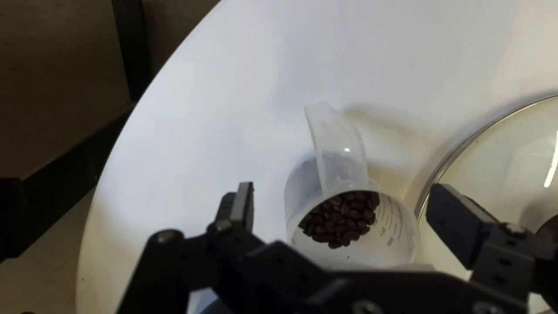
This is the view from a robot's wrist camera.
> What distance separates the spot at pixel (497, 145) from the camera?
That's 0.276 meters.
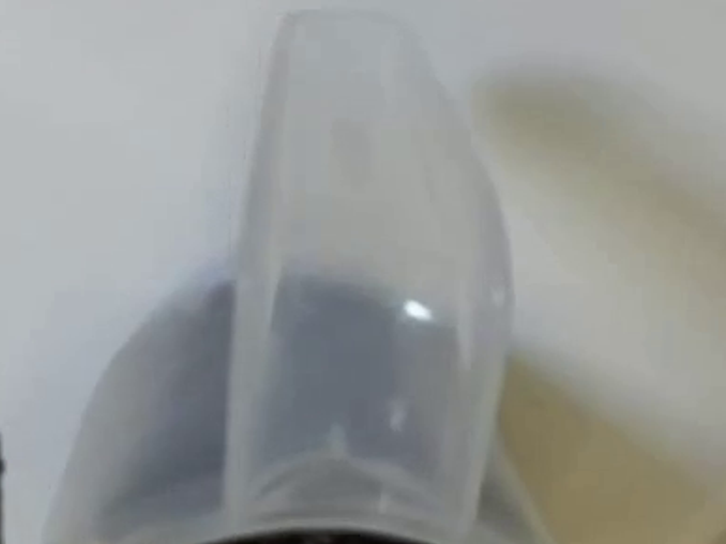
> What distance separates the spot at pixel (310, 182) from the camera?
That's 0.219 meters.
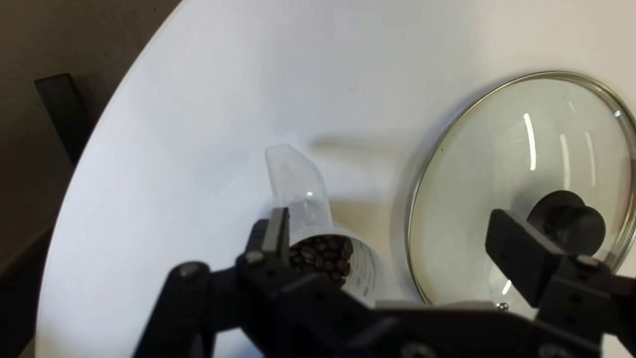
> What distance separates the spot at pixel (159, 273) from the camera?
That's 0.271 meters.
